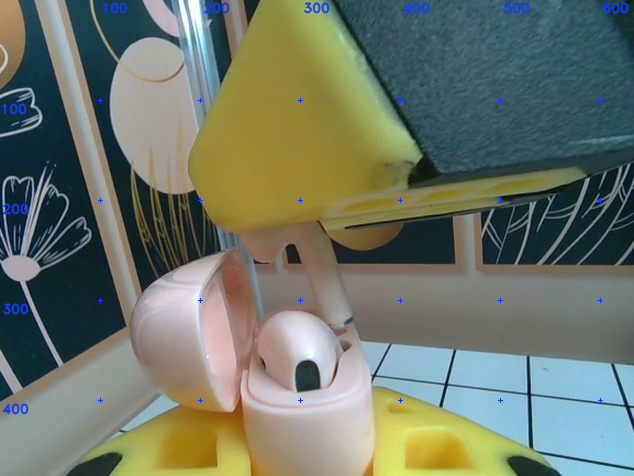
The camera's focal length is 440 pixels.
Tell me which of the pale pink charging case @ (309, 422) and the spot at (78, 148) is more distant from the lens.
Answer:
spot at (78, 148)
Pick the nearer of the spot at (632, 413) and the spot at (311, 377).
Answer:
spot at (311, 377)
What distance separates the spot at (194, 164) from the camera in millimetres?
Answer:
75
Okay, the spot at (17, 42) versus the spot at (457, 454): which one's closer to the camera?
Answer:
spot at (457, 454)
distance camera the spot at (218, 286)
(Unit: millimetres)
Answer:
79
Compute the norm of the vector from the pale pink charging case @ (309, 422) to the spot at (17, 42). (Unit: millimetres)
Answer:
619
